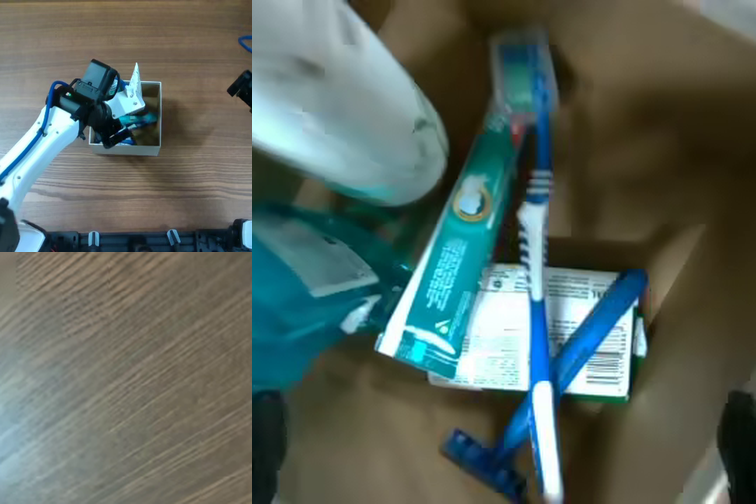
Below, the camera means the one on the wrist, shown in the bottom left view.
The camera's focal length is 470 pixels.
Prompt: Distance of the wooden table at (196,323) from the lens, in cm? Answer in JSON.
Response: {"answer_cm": 21.4}

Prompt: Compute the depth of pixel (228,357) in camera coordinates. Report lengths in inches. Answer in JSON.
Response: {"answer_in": 8.5}

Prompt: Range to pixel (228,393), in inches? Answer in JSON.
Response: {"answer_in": 8.6}

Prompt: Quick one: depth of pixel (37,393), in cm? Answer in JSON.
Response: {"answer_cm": 23.5}

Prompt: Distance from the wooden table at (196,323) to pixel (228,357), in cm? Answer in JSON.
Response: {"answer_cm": 2.1}

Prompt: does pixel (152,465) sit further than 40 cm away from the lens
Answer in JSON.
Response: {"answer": false}

